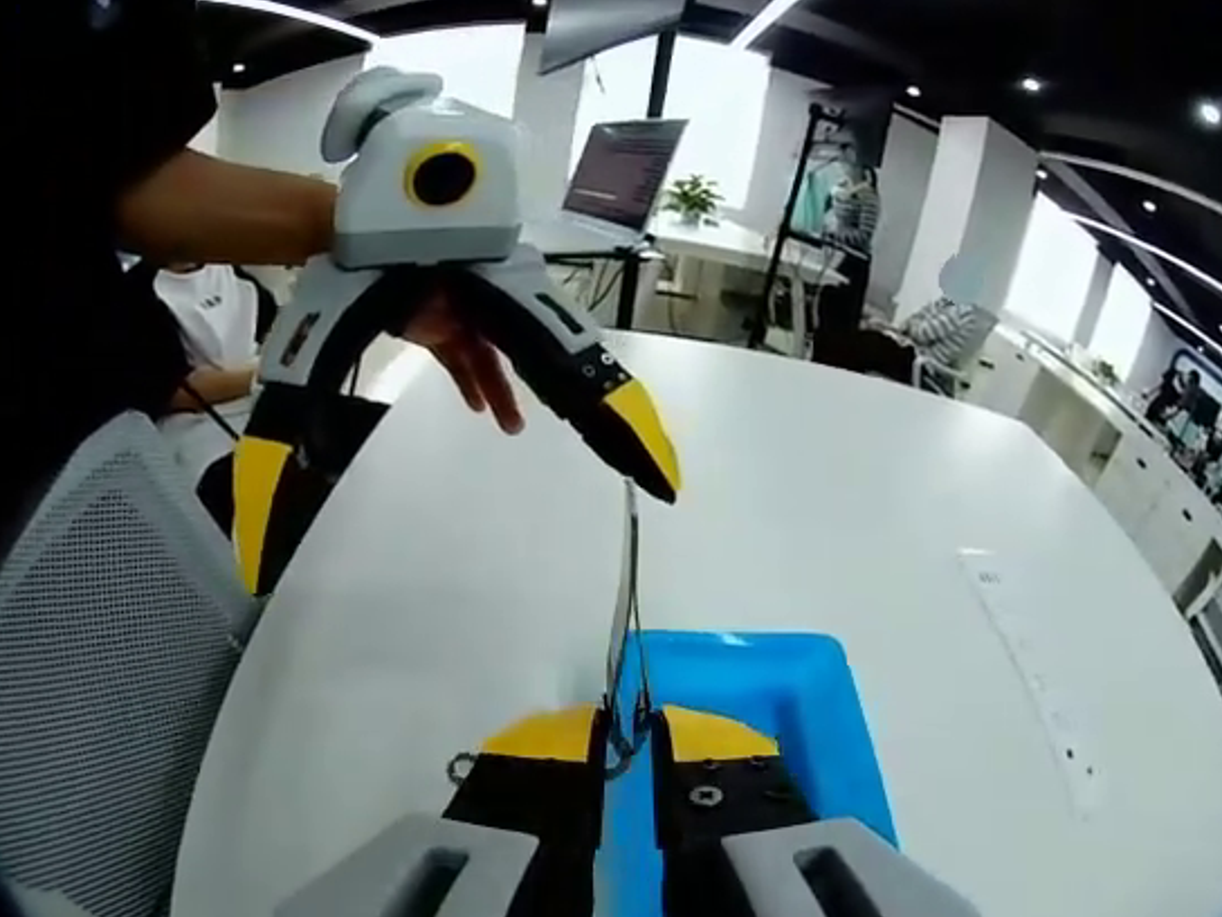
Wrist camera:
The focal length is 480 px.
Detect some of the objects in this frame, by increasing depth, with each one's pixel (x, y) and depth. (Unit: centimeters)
- laptop: [614, 189]; 75.6 cm
- green potted plant: [695, 198]; 260.0 cm

